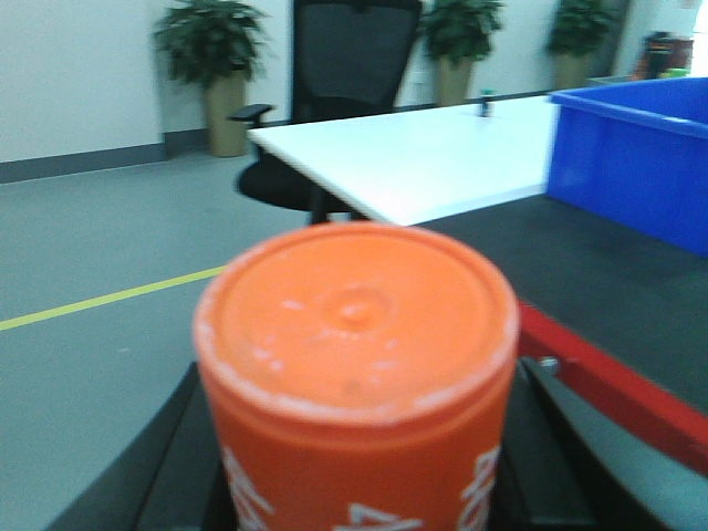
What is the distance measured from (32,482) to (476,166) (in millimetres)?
1348

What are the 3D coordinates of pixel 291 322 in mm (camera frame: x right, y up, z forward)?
(-9, -11, 76)

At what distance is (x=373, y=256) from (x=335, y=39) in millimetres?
2182

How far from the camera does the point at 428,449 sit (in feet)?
0.220

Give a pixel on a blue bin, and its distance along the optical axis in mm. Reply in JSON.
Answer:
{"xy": [636, 155], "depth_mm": 757}

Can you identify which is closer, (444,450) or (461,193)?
(444,450)

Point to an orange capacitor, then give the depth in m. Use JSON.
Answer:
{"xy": [356, 365], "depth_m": 0.070}

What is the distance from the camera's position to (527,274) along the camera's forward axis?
70.0 centimetres

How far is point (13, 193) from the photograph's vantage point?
10.285 feet

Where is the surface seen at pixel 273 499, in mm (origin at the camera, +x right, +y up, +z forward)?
(-11, -33, 72)

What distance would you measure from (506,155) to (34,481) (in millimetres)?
1415

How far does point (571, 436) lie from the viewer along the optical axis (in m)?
0.082

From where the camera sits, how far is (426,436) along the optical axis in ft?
0.217

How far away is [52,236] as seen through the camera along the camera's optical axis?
2.652 meters

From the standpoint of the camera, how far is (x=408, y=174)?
3.556ft

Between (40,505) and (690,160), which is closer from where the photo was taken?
(690,160)

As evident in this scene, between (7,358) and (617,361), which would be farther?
(7,358)

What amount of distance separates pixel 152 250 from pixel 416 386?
2656 mm

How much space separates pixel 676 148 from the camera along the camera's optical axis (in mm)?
705
